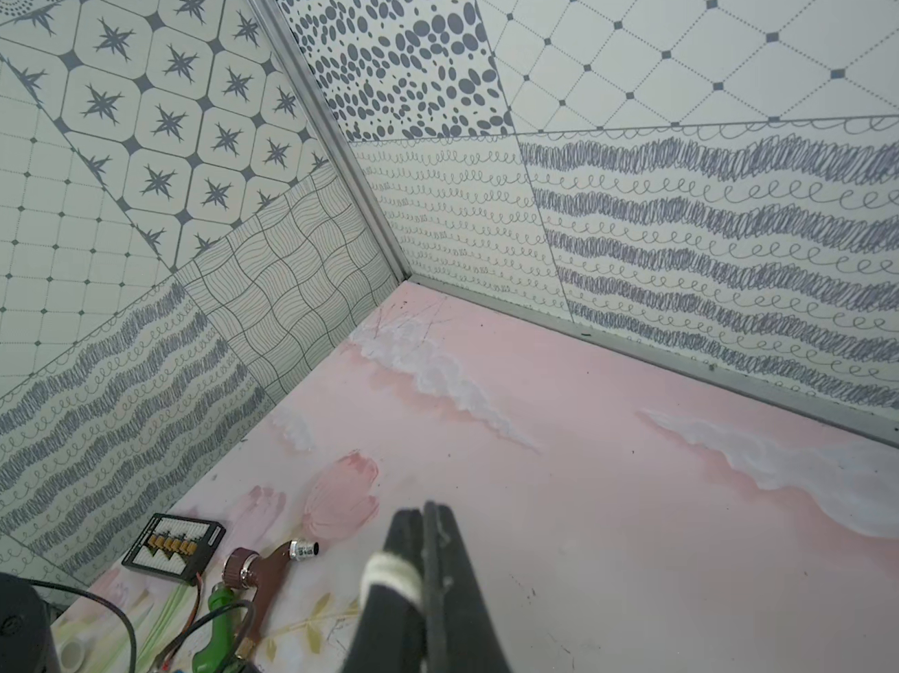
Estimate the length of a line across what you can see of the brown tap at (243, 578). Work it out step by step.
Physical size ~ 6.7 cm
Edges: (225, 566), (273, 598)
Apparent size = sqrt((273 - 225)**2 + (598 - 566)**2) = 58 px
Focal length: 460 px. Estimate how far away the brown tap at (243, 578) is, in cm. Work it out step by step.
Distance = focal length * physical size / apparent size = 460 * 6.7 / 58 = 53.1 cm
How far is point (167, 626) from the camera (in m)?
0.541
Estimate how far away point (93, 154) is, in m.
0.611
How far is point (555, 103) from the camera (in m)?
0.457
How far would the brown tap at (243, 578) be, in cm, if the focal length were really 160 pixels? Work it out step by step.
Distance = focal length * physical size / apparent size = 160 * 6.7 / 58 = 18.5 cm
